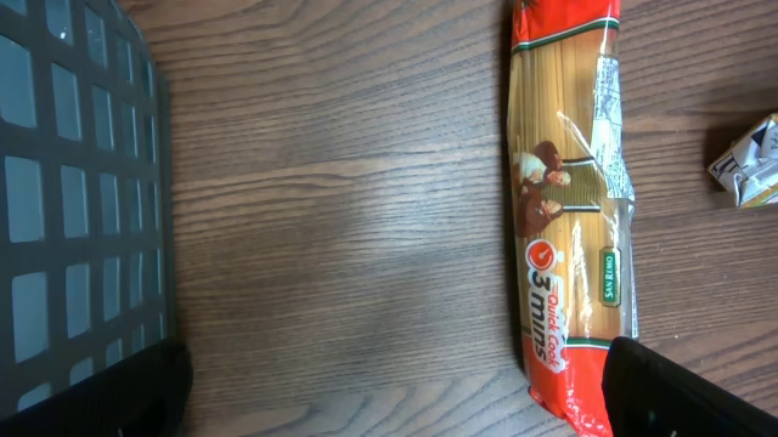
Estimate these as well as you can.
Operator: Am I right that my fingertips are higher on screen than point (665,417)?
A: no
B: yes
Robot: B: yes
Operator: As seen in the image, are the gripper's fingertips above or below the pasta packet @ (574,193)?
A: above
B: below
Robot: B: below
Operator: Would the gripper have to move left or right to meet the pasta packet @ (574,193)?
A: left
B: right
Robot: B: right
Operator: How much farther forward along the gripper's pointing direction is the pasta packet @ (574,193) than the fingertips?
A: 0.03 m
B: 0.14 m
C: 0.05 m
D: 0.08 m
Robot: B: 0.14 m
